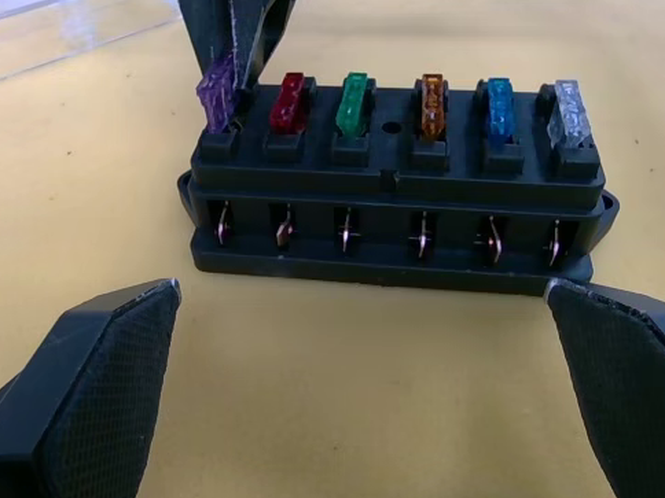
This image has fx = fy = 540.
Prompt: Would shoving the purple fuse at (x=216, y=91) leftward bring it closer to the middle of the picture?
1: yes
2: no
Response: 2: no

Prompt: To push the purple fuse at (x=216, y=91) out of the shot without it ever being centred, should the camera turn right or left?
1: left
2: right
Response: 2: right

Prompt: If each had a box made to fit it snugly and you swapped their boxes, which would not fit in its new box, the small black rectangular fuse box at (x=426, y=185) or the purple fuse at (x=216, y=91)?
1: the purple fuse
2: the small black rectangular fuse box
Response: 2: the small black rectangular fuse box

